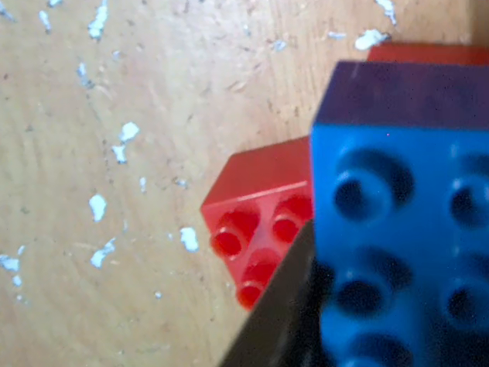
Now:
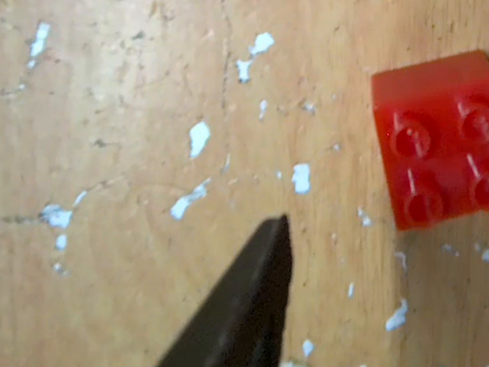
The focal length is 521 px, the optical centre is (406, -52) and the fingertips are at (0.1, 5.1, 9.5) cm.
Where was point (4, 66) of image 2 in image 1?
out of view
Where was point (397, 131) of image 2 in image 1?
[221, 231]
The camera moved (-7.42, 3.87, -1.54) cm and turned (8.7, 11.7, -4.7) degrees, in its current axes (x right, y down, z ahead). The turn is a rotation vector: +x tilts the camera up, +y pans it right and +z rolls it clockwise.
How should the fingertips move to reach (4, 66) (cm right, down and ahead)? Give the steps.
Same point in image 1: out of view, so can't triangulate
Depth by eye ≈ 13.2 cm
Right of the camera ≈ -10.2 cm
Down from the camera ≈ 2.8 cm
From the fingertips = (right, down, depth) − fingertips = (-10.2, 2.8, 13.2) − (0.1, 5.1, 9.5) = (-10.3, -2.3, 3.7) cm
Is that point where the fingertips would close? no
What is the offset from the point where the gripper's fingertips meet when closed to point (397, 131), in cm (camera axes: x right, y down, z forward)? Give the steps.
Same point in image 1: (221, 231)
Lens distortion: small
Without the rotation = (221, 231) rotated by (-8.7, -11.7, 4.7) degrees = (27, 360)
Disparity in x = 27 − 397 = -370 px
Pixels from centre = 27 − 406 = -379 px
Depth = (focal length × move right − pixels from centre × move ahead) ÷ disparity = (521 × (-7.42) − (-379) × (-1.54)) ÷ (-370) = (-3865.82 − 583.66) ÷ (-370) = -4449.48 ÷ (-370) = 12.0 cm
Right of the camera ≈ -0.2 cm
Down from the camera ≈ 3.9 cm
From the fingertips = (right, down, depth) − fingertips = (-0.2, 3.9, 12.0) − (0.1, 5.1, 9.5) = (-0.3, -1.2, 2.5) cm
Is that point where the fingertips would close? no
